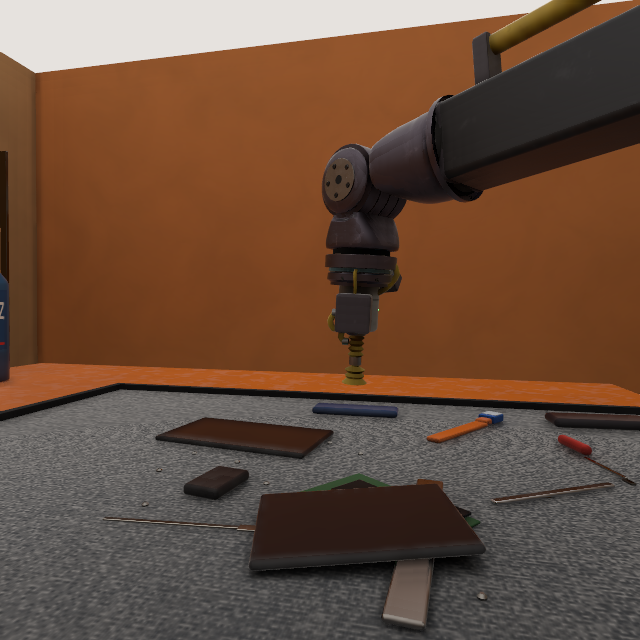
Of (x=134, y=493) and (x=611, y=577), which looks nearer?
(x=611, y=577)

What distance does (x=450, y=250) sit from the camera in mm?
1975

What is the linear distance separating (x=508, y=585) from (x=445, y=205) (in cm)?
183.1

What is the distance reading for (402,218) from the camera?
6.610 ft

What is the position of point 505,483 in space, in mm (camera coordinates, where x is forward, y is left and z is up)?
(521, -212, -187)

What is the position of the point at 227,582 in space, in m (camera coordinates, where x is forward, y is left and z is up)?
(0.329, 0.067, -0.189)

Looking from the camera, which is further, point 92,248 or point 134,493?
point 92,248

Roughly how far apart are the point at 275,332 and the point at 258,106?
106.6 centimetres

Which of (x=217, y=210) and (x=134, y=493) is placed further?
(x=217, y=210)

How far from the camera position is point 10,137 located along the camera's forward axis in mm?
2259

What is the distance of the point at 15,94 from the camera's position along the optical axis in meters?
2.284

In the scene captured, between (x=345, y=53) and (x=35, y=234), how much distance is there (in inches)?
71.62

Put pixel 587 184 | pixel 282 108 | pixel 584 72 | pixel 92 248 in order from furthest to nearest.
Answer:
pixel 92 248 > pixel 282 108 > pixel 587 184 > pixel 584 72

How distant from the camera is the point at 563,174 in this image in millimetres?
1874

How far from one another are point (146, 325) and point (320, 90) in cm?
140.1

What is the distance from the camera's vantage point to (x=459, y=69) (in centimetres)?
195.1

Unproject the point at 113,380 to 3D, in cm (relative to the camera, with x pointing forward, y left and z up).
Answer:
(135.8, 61.5, -18.0)

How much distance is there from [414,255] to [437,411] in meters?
1.224

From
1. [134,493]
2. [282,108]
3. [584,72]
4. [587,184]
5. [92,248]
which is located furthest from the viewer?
[92,248]

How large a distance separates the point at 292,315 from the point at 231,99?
3.513 feet

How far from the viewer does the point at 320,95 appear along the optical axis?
6.827 feet

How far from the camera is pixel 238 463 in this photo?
1.910ft

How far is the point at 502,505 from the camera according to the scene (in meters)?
0.462
